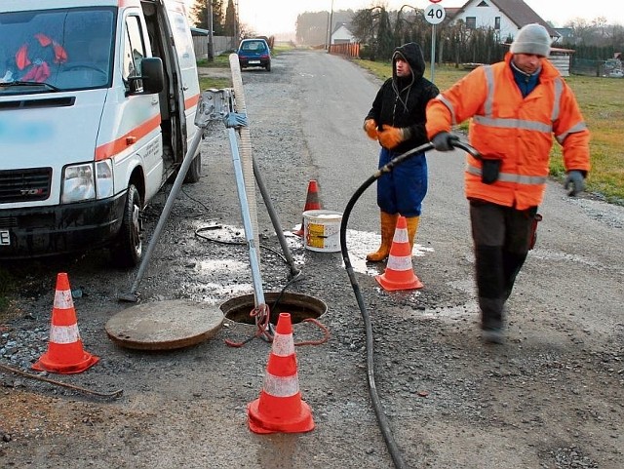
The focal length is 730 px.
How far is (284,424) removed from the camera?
3787 mm

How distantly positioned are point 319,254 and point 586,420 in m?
3.45

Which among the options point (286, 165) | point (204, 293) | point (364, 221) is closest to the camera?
point (204, 293)

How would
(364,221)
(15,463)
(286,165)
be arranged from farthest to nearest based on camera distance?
(286,165)
(364,221)
(15,463)

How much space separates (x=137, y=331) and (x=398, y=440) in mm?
1958

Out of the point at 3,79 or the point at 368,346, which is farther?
the point at 3,79

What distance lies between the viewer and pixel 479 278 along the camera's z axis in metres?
4.97

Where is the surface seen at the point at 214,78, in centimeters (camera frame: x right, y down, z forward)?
(-381, -613, 2884)

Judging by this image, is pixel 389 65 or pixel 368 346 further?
pixel 389 65

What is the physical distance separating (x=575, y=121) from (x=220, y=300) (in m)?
2.92

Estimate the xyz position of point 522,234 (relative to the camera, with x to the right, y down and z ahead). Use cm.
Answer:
(141, 0, 493)

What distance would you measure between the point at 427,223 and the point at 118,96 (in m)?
3.93

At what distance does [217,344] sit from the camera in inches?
195

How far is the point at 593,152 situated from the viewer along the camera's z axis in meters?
14.5

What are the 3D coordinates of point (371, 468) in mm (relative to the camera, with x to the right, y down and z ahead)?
(287, 1119, 3514)

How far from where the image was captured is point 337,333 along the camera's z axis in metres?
5.18

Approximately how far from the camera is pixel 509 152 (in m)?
4.73

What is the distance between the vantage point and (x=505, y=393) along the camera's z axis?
432cm

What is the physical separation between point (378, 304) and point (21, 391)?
2.72 m

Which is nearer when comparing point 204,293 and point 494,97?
point 494,97

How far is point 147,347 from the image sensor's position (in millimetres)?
4676

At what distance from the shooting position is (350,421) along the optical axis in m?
3.94

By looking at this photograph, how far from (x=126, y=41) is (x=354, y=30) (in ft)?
219
